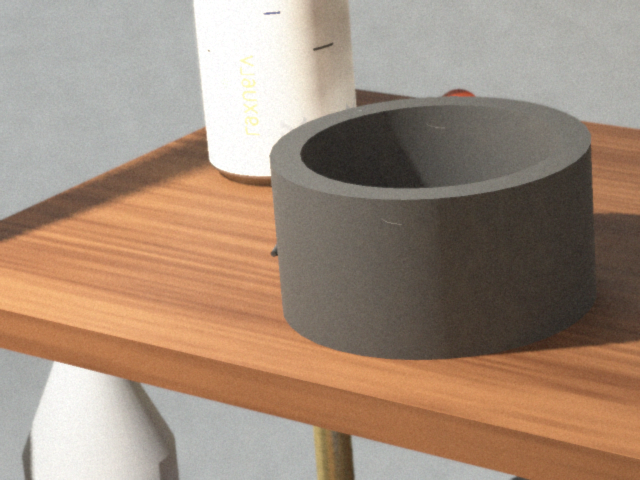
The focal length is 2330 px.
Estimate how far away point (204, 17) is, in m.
0.79
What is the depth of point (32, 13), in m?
5.31
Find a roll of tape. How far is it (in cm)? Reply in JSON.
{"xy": [437, 240], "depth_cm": 64.2}
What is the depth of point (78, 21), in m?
5.22
